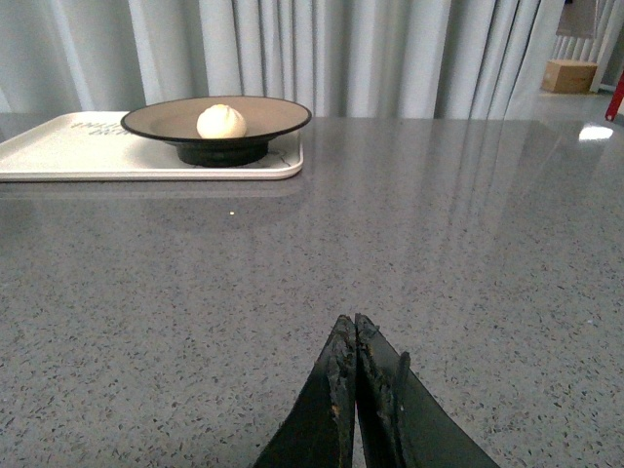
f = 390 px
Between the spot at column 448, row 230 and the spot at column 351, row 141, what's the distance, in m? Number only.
0.271
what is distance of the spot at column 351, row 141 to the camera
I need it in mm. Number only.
568
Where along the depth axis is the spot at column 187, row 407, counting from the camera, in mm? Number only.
186
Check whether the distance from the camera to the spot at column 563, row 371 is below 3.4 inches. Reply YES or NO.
NO
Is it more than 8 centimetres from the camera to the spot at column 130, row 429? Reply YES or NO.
YES
